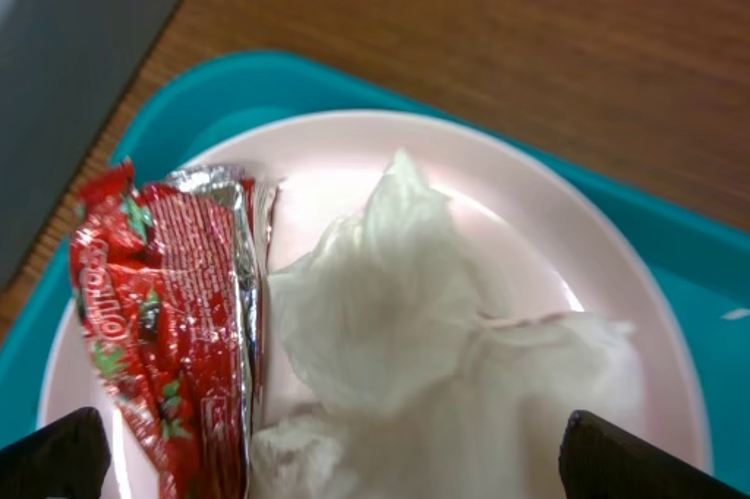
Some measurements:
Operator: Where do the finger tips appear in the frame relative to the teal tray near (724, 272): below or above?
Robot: below
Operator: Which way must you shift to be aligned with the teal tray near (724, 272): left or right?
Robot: right
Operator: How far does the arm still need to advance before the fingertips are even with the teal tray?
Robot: 5.4 centimeters
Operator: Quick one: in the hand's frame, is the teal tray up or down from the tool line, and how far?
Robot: up: 1.0 centimeters
